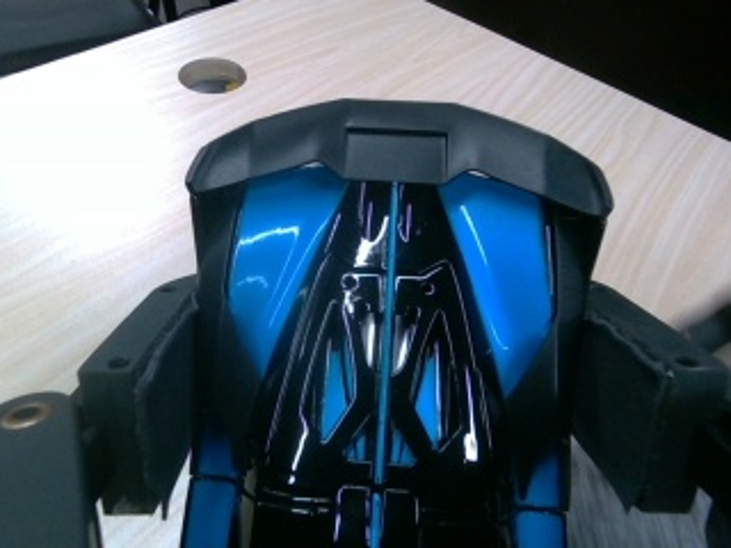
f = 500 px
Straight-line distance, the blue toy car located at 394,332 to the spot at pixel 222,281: 29 millimeters.
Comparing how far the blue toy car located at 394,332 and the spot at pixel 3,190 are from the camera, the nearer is the blue toy car located at 394,332.
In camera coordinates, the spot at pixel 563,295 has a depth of 80 millimeters.
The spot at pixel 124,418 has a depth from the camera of 63 millimeters.
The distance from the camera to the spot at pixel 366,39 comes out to 423 millimeters.
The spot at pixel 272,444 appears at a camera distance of 77 millimeters.
